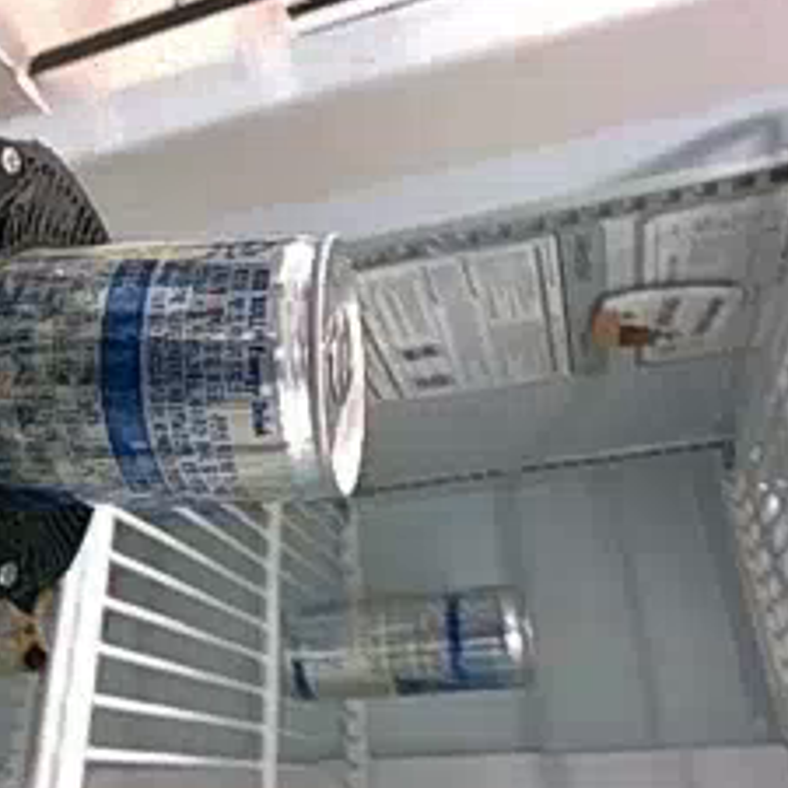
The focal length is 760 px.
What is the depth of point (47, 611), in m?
0.497
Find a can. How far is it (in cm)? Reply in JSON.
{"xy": [103, 372], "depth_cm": 13.8}
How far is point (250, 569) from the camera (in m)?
0.409
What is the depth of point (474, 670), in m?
0.381
